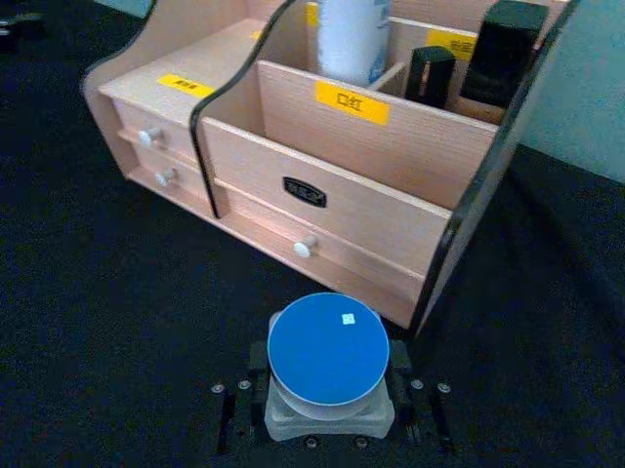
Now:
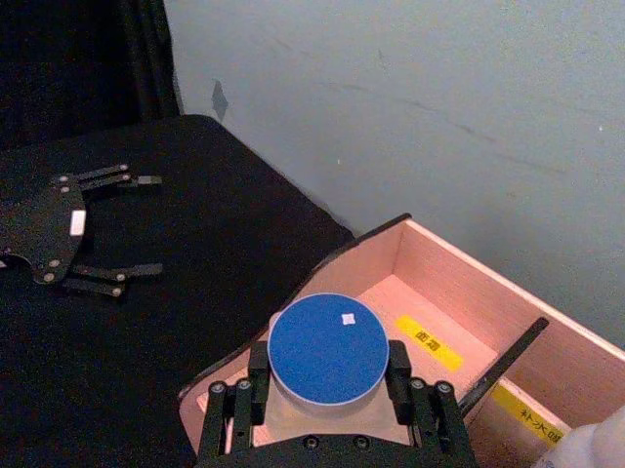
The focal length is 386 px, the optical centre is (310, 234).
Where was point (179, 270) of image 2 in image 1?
[74, 93]
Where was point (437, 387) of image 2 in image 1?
on the gripper
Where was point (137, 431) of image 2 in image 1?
[66, 178]
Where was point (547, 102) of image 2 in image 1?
out of view
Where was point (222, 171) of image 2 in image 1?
[98, 28]
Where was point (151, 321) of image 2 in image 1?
[58, 124]
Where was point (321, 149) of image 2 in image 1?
out of view
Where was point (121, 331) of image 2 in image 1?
[31, 134]
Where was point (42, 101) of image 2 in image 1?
out of view
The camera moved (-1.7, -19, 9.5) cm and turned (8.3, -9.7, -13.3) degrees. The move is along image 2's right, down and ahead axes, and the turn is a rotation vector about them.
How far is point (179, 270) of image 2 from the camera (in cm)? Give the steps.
Match in image 1: (74, 93)
Lens distortion: small
Without the rotation = (74, 93) rotated by (-8.3, 9.7, 13.3) degrees = (191, 124)
Parallax in y = 124 - 270 = -146 px
Pixels from centre = 124 - 234 = -110 px
Depth = (focal length * move down - pixels from centre * move ahead) / parallax = (386 * (-19) - (-110) * 9.5) / (-146) = (-7334 - (-1045)) / (-146) = -6289 / (-146) = 43.1 cm
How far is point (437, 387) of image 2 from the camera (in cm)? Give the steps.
Match in image 1: it moves with the camera, so can't triangulate
Depth: about 13.5 cm
